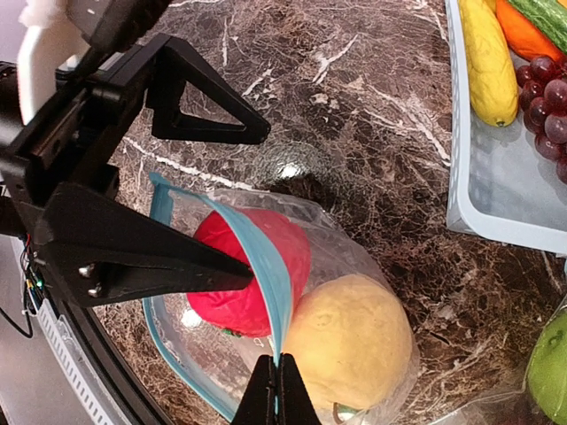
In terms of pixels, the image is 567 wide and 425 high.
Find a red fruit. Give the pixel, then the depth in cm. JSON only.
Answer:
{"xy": [232, 309], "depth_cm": 13.8}

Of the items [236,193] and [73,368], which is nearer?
[236,193]

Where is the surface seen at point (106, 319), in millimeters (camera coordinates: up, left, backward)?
(-120, 191, -294)

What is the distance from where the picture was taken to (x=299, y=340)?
12.7 cm

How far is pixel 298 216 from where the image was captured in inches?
9.41

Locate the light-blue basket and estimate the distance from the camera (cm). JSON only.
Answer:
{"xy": [497, 220], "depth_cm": 11.4}

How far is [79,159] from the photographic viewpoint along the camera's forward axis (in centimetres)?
10.9

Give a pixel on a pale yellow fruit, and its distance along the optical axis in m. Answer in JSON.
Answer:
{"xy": [351, 340], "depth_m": 0.125}

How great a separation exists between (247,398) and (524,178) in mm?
235

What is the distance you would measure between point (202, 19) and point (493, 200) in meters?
0.395

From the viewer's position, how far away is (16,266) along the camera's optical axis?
0.406 meters

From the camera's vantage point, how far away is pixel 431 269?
0.195m

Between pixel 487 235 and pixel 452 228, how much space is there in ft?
0.242

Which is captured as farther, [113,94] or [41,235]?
[113,94]

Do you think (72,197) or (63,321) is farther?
(63,321)

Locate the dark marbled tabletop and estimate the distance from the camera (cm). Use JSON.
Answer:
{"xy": [354, 107], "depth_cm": 24.1}

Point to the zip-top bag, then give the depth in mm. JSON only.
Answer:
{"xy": [351, 253], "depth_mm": 214}

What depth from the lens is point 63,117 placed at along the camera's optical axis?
0.093 metres

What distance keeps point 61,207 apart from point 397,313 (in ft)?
0.489

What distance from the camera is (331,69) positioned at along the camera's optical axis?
256 millimetres

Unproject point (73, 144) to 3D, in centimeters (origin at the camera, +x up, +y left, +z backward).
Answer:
(3.0, 8.9, -11.1)

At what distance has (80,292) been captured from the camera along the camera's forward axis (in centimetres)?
10.0
